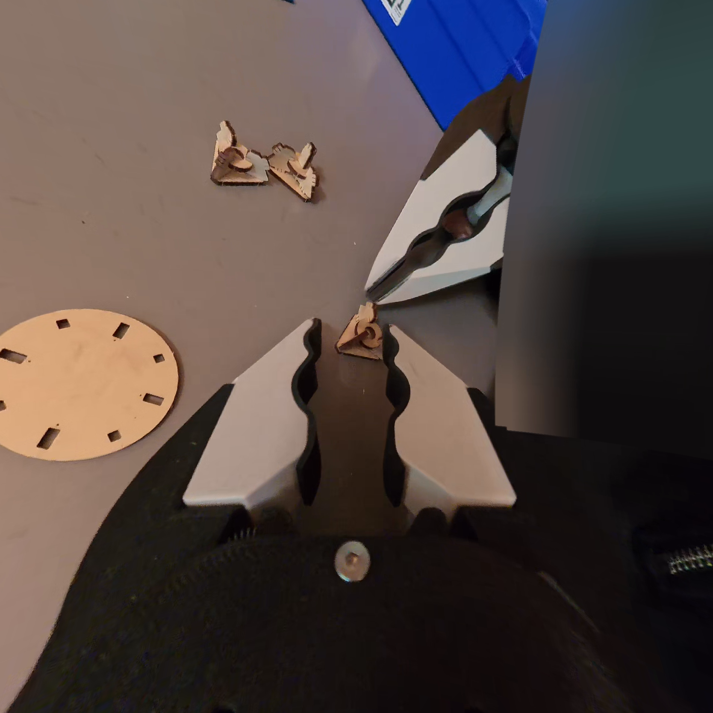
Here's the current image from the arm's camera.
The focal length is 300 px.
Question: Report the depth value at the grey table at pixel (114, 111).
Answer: 14.2 centimetres

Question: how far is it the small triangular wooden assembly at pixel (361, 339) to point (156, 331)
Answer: 9.3 centimetres

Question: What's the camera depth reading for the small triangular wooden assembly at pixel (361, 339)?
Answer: 16.3 centimetres

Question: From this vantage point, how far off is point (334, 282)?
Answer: 18.2 centimetres

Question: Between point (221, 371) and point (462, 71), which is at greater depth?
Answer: Point (462, 71)

